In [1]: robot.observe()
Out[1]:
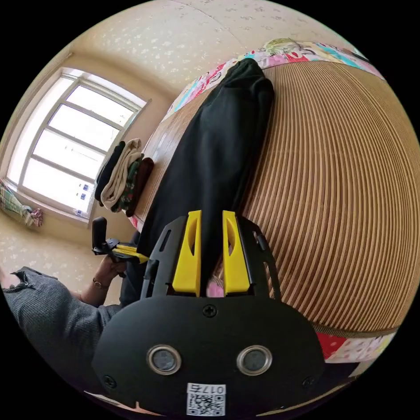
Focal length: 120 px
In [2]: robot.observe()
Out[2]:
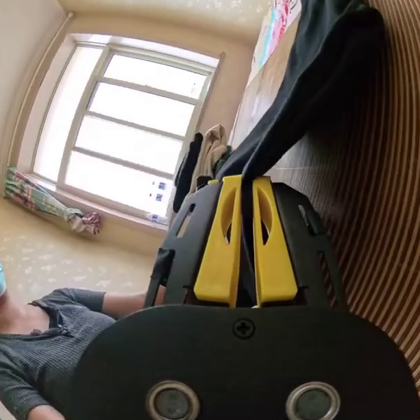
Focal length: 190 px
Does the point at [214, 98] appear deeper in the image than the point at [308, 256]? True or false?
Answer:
true
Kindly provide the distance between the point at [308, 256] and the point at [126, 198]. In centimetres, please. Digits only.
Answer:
194.2
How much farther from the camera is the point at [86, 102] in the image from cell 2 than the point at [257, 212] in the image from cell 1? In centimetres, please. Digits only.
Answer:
145.3
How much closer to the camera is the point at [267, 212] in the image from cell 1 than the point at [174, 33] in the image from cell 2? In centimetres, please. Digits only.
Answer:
119.3
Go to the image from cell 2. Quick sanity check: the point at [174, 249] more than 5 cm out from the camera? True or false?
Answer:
true
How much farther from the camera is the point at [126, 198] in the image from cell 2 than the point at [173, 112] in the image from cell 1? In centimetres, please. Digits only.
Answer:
104.0
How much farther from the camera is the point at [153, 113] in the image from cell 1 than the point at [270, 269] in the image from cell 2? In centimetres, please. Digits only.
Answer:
115.8
